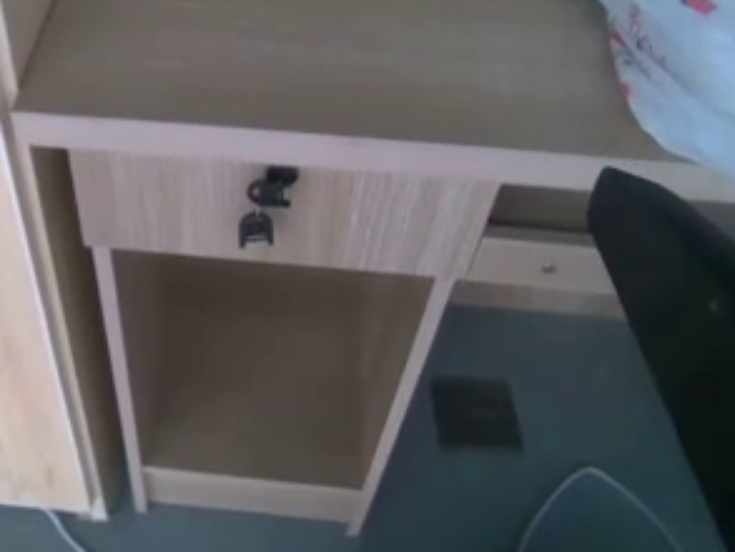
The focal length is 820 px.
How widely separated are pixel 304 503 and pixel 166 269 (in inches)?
13.12

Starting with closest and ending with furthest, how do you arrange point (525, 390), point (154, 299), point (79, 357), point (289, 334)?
point (79, 357)
point (154, 299)
point (289, 334)
point (525, 390)

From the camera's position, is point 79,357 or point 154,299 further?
point 154,299

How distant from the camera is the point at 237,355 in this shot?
3.474ft

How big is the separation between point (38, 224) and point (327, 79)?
230 millimetres

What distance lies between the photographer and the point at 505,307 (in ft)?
4.255

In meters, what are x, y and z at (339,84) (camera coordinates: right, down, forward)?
(-0.018, -0.124, 0.533)

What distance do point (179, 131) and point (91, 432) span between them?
0.457 metres

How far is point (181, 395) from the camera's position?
1.012m

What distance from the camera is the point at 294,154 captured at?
505 millimetres

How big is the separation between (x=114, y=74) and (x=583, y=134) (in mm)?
296

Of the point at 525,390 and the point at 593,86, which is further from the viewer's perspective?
the point at 525,390

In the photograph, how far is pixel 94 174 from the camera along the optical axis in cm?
53.1

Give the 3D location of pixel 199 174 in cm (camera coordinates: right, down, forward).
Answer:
(-11.0, -6.6, 52.9)

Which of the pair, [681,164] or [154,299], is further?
[154,299]

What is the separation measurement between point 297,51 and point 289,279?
0.614m

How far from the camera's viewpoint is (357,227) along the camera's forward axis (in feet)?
1.905

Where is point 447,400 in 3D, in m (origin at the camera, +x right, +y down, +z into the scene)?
(0.106, 0.173, 1.193)

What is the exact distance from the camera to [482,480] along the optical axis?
113.5 cm

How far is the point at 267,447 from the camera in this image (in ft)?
3.267

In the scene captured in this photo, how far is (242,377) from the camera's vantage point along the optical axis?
1042 mm

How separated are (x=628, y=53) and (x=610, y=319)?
2.677ft

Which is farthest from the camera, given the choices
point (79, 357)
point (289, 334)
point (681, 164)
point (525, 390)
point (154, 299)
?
point (525, 390)
